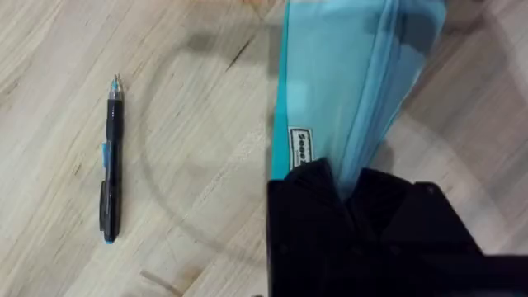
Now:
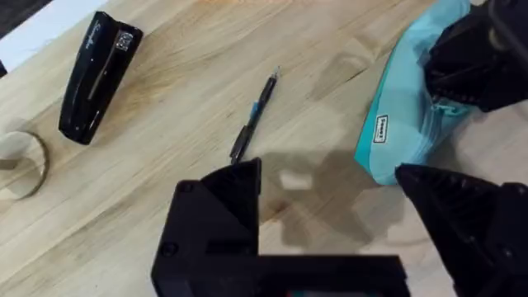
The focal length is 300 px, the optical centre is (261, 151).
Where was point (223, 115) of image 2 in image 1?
[69, 172]
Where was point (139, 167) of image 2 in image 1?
out of view
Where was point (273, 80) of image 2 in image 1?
[115, 102]
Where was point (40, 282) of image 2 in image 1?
out of view
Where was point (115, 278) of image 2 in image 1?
out of view
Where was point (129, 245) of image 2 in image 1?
out of view
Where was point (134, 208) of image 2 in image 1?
out of view
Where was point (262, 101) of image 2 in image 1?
[112, 139]
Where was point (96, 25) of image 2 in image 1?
out of view
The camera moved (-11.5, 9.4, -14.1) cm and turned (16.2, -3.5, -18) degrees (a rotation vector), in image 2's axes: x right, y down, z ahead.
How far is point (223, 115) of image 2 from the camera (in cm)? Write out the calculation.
In image 1: (69, 172)
Lens distortion: small
With the camera's turn undone = (69, 172) rotated by (-16.2, 3.5, 18) degrees = (78, 198)
Disparity in x = 78 - 223 = -145 px
Pixels from centre = 78 - 261 = -183 px
Depth = (focal length · move right - pixels from centre · move ahead) / disparity = (300 · (-11.5) - (-183) · (-14.1)) / (-145) = (-3450 - 2580.3) / (-145) = -6030.3 / (-145) = 41.6 cm
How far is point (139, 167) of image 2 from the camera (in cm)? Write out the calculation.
In image 1: out of view, so can't triangulate
Estimated depth ≈ 41.8 cm
